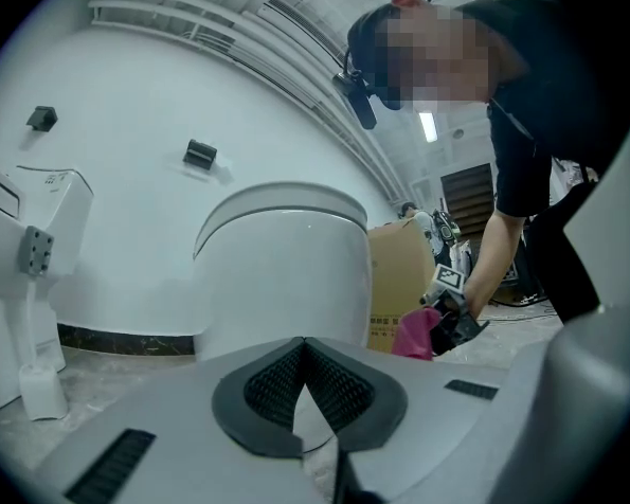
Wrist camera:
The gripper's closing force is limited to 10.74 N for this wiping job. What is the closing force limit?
The closing force limit is 10.74 N.

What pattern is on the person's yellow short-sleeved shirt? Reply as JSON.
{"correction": "The shirt is dark, not yellow", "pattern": "none plainly visible"}

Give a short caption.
Person leaning over beside white bathroom fixtures

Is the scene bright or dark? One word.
Bright

How far is the pink cloth at (414, 334) from the surface at (245, 219)?
31.1 cm.

